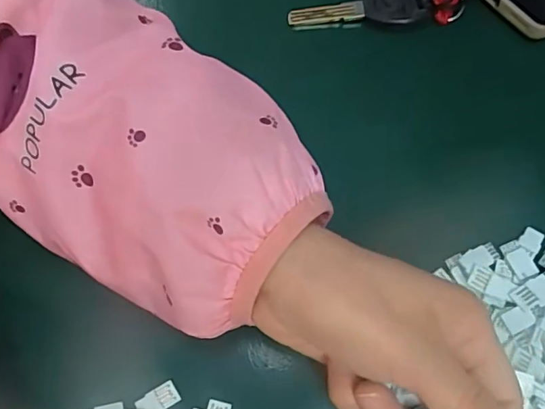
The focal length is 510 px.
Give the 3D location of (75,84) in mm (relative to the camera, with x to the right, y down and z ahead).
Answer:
(-79, -47, 208)

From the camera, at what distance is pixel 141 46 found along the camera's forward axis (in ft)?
0.71

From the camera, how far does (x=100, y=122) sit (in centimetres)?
19.9

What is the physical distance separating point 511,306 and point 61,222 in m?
0.22

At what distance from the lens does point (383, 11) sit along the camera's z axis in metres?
0.32

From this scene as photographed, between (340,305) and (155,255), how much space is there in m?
0.07

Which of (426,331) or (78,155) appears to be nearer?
(426,331)

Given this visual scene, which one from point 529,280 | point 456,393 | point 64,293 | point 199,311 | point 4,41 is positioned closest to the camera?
point 456,393

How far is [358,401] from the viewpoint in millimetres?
203

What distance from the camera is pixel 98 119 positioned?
199mm

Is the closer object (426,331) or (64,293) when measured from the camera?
(426,331)

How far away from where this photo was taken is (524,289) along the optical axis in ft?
0.84

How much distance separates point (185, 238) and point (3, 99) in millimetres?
111

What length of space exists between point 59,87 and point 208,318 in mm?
109

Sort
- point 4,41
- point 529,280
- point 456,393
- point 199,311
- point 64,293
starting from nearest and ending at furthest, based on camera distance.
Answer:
point 456,393
point 199,311
point 4,41
point 529,280
point 64,293

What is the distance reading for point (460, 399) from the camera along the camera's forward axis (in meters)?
0.18

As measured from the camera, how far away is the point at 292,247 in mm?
188

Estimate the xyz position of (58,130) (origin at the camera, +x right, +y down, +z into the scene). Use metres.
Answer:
(-0.085, -0.029, 0.203)

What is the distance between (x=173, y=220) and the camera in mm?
182

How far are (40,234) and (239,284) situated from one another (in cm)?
10.7

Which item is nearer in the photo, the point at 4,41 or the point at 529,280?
the point at 4,41

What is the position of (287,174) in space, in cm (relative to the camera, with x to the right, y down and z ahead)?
(0.5, -1.1, 19.5)

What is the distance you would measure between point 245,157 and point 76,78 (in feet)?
0.25
